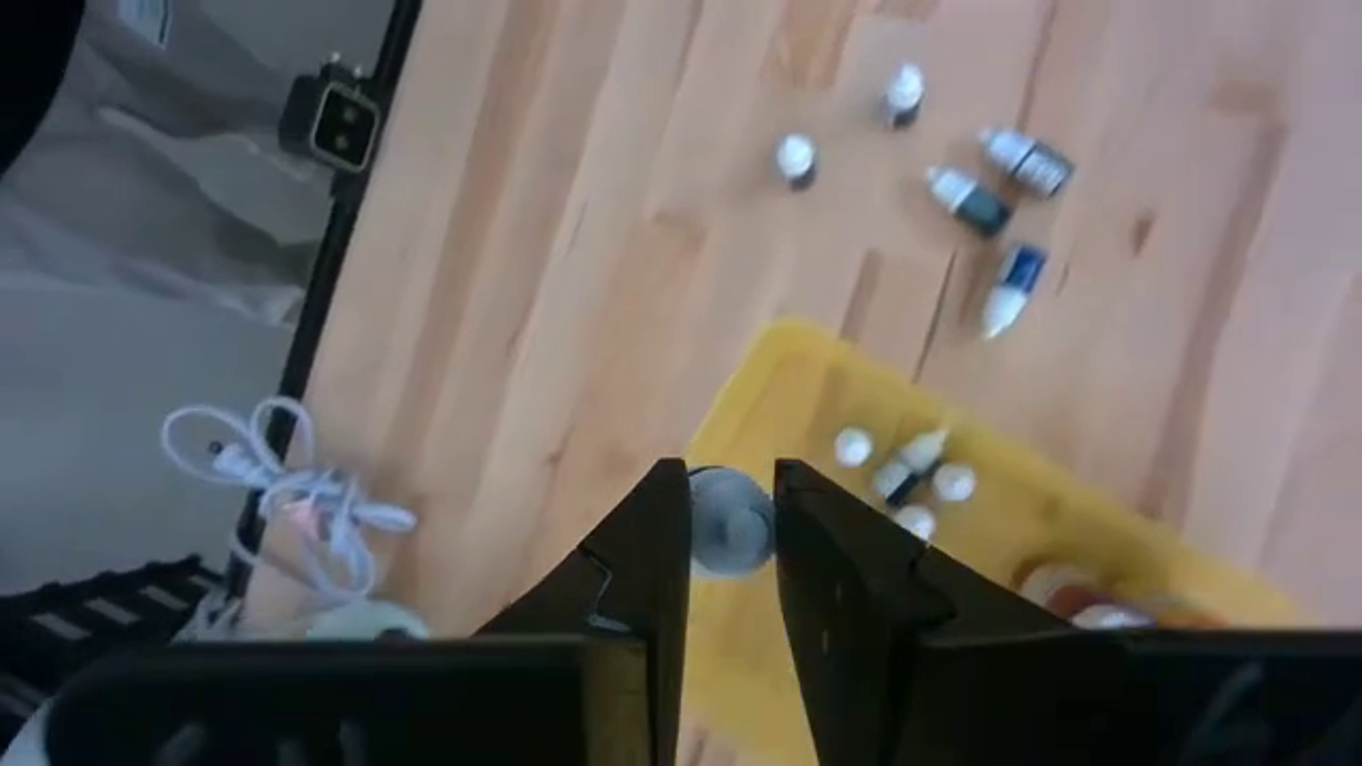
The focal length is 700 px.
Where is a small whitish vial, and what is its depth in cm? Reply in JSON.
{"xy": [728, 522], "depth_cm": 10.0}
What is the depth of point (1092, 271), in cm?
35.0
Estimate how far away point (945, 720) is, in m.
0.055
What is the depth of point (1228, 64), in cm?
34.1
